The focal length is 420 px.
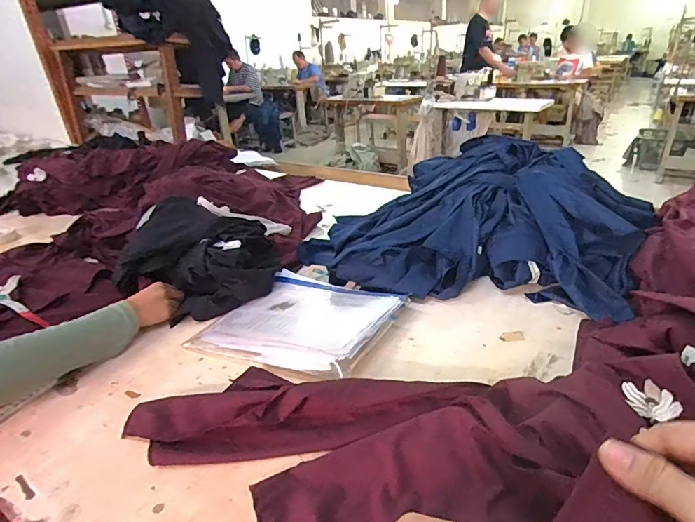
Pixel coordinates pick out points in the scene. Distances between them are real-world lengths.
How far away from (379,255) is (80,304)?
2.068 feet

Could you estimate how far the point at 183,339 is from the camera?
768 mm

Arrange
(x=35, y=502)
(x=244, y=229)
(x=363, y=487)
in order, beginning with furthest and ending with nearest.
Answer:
(x=244, y=229) > (x=35, y=502) > (x=363, y=487)

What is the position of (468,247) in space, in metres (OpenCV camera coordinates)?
(0.244, -0.027, 0.827)

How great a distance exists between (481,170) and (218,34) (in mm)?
1601

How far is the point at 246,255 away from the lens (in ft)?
2.865

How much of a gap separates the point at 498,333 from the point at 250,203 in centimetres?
77.2

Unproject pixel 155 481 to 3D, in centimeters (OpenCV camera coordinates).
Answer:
(-22.5, 26.1, 52.1)

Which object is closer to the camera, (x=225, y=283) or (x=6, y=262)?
(x=225, y=283)

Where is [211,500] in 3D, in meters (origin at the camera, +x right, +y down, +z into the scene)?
(-0.151, 0.270, 0.491)

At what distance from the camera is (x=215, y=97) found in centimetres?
221.8

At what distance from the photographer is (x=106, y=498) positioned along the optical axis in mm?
504

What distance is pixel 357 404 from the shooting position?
0.566m

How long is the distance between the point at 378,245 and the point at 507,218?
0.881 ft

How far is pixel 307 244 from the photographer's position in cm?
103.6

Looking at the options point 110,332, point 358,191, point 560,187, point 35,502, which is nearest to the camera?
point 35,502

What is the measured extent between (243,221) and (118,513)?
578 mm

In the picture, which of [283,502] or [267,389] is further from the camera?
[267,389]

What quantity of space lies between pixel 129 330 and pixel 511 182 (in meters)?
0.787

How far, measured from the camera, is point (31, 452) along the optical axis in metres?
0.577

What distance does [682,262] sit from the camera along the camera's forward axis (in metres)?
0.596

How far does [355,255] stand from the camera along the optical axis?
847 millimetres
